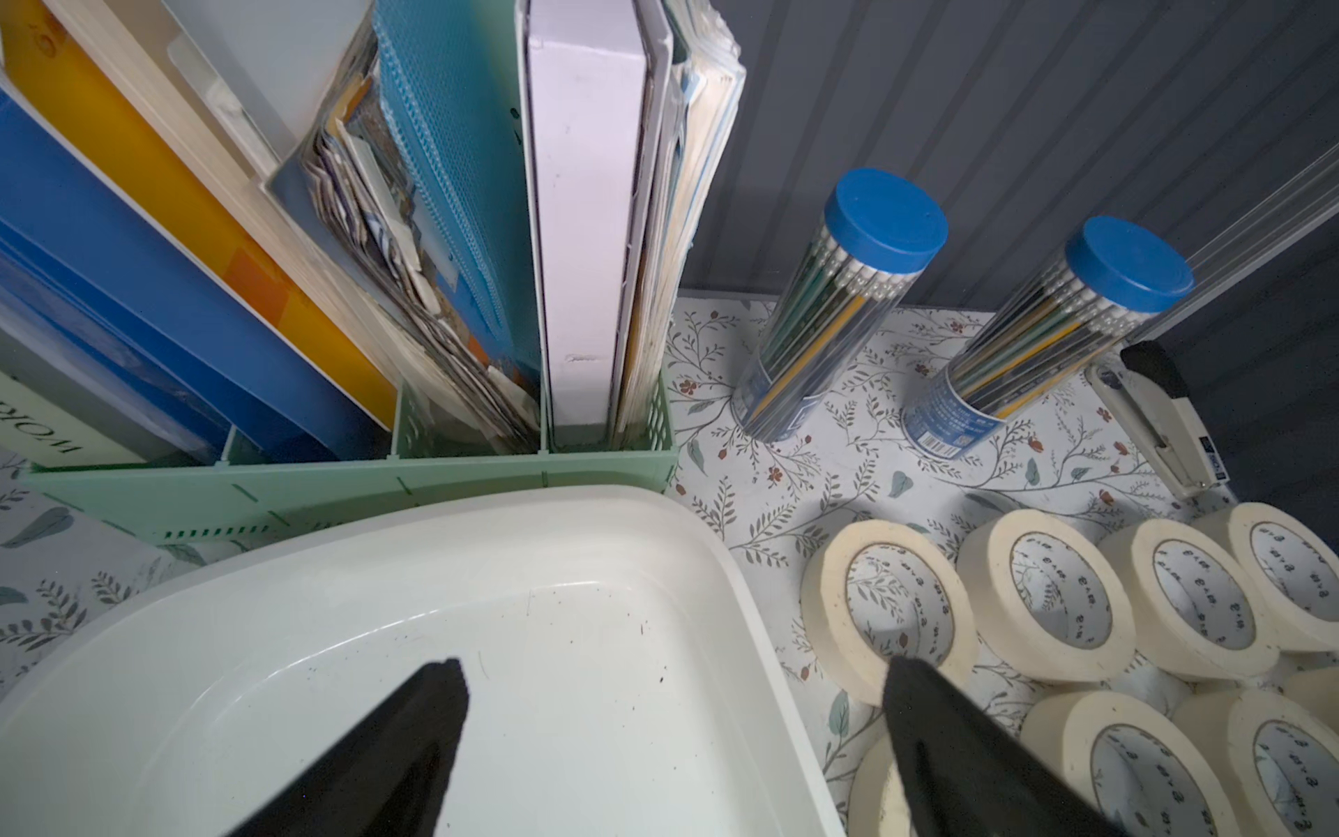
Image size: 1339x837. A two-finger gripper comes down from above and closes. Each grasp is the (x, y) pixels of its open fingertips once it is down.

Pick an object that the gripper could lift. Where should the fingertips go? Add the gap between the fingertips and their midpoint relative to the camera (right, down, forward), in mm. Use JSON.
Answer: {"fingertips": [[833, 522], [861, 578]], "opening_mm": 43, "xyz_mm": [138, 95, 365]}

